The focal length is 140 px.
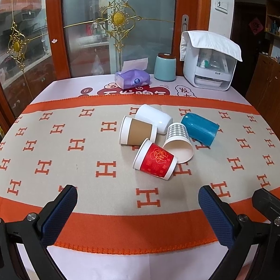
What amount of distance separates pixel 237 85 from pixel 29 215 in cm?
286.7

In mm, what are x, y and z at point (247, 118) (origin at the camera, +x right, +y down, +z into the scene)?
(483, -103, 512)

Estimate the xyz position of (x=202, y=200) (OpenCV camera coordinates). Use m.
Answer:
(0.051, 0.049, 0.103)

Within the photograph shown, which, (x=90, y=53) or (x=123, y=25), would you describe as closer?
(x=123, y=25)

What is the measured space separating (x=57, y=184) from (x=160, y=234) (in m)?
0.248

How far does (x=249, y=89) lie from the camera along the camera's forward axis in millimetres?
1726

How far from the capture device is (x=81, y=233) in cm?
21.4

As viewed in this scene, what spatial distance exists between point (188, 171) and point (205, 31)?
0.643 m

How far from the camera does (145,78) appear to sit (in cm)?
61.1

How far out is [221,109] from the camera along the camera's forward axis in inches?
21.08

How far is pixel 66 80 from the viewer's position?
2.338 ft

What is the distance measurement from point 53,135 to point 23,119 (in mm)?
237

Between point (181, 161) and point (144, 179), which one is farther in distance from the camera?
point (181, 161)

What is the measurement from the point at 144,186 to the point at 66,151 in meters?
0.225

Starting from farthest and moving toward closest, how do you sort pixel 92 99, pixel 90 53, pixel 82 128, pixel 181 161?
pixel 90 53 > pixel 92 99 > pixel 82 128 > pixel 181 161

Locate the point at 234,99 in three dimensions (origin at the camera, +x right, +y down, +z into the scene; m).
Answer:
(0.501, -0.221, 0.628)

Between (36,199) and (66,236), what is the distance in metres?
0.120

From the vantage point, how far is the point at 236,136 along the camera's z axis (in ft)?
1.389

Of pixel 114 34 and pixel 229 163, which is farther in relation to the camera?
pixel 114 34

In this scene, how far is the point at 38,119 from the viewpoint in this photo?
0.454 m

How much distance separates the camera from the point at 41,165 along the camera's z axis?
0.315 meters

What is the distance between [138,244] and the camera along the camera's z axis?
0.210m

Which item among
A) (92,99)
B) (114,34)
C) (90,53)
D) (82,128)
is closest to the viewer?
(82,128)
